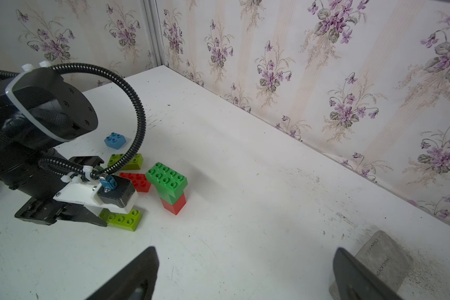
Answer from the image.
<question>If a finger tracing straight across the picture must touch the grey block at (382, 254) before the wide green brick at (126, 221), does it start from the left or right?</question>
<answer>right</answer>
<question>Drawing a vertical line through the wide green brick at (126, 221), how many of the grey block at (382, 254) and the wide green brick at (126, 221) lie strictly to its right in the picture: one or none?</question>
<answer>one</answer>
